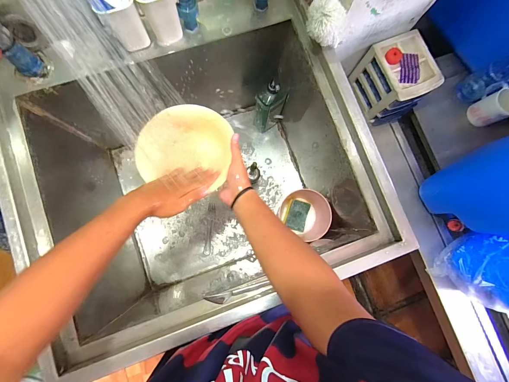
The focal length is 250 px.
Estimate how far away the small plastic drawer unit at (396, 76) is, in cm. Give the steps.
Edge pixels: (356, 98), (432, 55)
Physical size ≈ 24.4 cm
Size in the image = √((432 - 356)² + (98 - 55)²) = 87 px
Distance = focal length × physical size / size in the image = 250 × 24.4 / 87 = 70.1 cm
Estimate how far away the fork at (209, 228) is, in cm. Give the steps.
Edge pixels: (212, 202), (206, 255)
Physical size ≈ 18.6 cm
Size in the image = √((212 - 206)² + (255 - 202)²) = 53 px
Distance = focal length × physical size / size in the image = 250 × 18.6 / 53 = 87.7 cm
